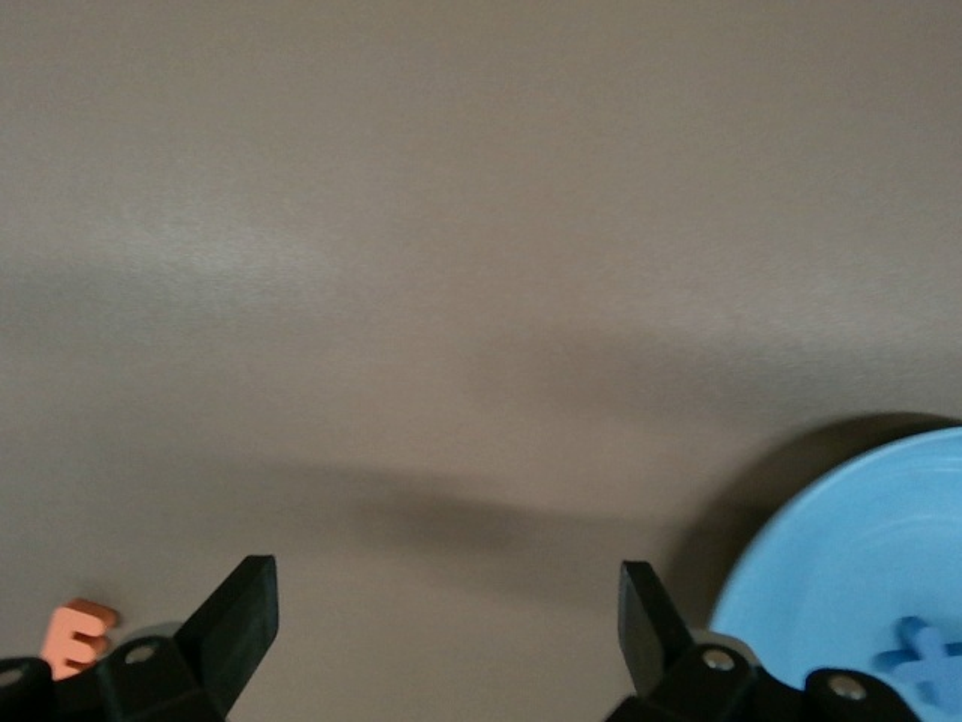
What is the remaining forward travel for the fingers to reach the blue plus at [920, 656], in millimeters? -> 54 millimeters
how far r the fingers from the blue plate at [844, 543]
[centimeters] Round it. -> 16 centimeters
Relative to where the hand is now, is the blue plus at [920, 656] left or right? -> right
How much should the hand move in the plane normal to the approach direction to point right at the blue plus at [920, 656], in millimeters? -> right 178 millimeters, down 54 millimeters
